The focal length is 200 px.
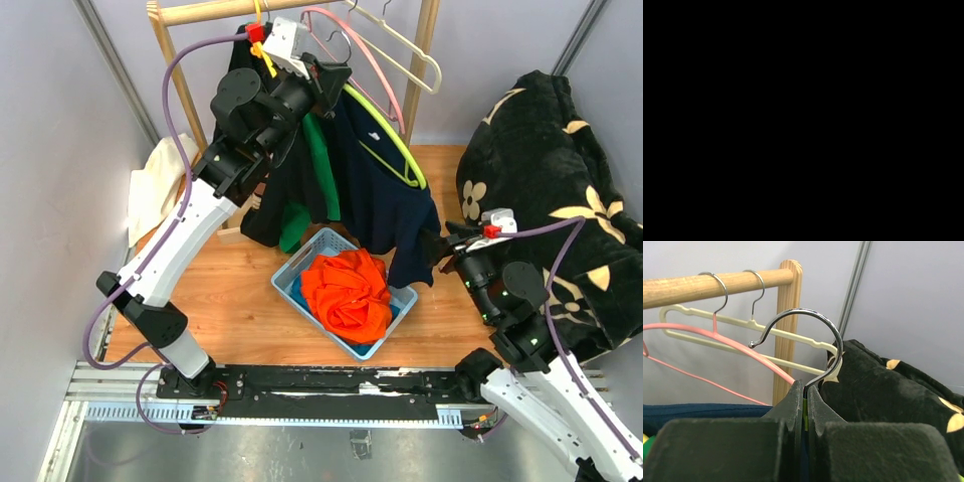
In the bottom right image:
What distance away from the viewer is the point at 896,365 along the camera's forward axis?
0.621 m

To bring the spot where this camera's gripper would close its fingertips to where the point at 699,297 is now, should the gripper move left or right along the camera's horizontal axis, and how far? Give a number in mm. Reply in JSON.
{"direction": "left", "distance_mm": 128}

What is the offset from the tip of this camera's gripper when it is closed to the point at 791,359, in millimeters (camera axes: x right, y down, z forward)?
(-35, -28, 307)

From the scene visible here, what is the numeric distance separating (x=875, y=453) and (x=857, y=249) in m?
0.781

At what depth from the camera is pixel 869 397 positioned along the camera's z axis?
568mm

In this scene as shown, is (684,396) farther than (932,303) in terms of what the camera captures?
No

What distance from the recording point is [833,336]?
851 millimetres

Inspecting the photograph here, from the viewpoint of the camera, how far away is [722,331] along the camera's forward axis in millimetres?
508

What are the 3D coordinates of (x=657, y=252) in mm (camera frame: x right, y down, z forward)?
(-270, -199, 350)

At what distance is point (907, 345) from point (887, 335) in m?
0.081

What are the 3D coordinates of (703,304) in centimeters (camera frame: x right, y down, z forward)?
(-23.4, -13.4, 44.3)

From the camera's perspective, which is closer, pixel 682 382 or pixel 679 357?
pixel 679 357

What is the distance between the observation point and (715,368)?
552 millimetres

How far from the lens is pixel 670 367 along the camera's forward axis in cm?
46.0

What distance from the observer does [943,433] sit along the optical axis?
18.36 inches

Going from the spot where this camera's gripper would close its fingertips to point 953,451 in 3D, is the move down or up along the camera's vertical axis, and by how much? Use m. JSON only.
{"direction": "down", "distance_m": 0.184}

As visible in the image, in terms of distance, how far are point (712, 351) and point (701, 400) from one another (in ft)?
0.532

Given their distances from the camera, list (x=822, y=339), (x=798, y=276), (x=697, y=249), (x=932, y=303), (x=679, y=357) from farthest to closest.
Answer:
(x=822, y=339)
(x=932, y=303)
(x=679, y=357)
(x=697, y=249)
(x=798, y=276)

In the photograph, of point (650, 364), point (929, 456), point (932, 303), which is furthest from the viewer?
point (932, 303)

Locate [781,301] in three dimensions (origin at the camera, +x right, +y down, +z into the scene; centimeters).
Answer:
(-4.9, -12.5, 39.5)

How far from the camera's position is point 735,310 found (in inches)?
19.82

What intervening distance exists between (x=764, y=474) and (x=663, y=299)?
0.237 m

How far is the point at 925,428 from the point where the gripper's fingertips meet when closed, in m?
0.118

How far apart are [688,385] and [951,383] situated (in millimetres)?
777

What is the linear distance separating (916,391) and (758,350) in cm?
48.3

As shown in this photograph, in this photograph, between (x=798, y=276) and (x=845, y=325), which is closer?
(x=798, y=276)

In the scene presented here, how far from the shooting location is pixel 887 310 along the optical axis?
690 mm
